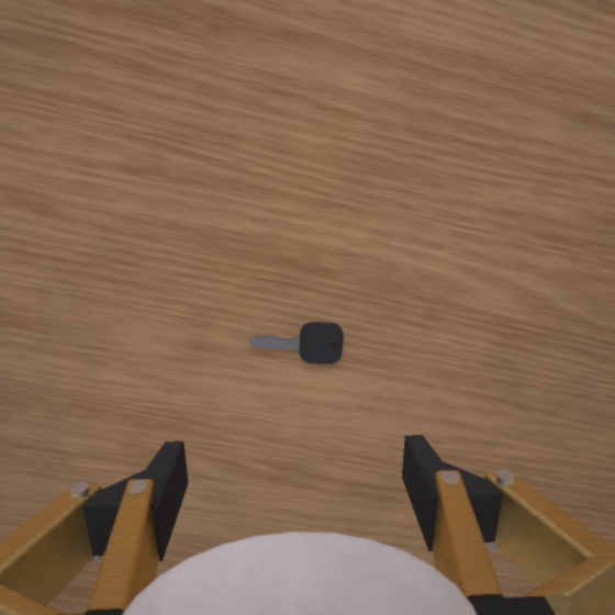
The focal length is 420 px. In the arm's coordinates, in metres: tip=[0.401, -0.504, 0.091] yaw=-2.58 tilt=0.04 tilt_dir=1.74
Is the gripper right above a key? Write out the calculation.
Key: at (309, 343)
Spot straight below the gripper: (297, 319)
Gap right in the image: about 0.007 m
Gap up in the image: about -0.015 m
Image right, in the arm's axes = (cos(yaw), sin(yaw)) = (cos(-2.58), sin(-2.58)) = (-0.846, -0.533)
Image up, in the arm's axes = (-sin(yaw), cos(yaw)) = (0.533, -0.846)
Move = gap right * image right + gap up * image up = 0.007 * (-0.846, -0.533) + (-0.015) * (0.533, -0.846) = (-0.014, 0.009) m
Goal = tip + move = (0.401, -0.504) + (-0.014, 0.009) = (0.387, -0.495) m
Length of the move = sqrt((-0.014)^2 + 0.009^2) = 0.017 m
Lined up (within 0.02 m)? 0.017 < 0.02, so yes
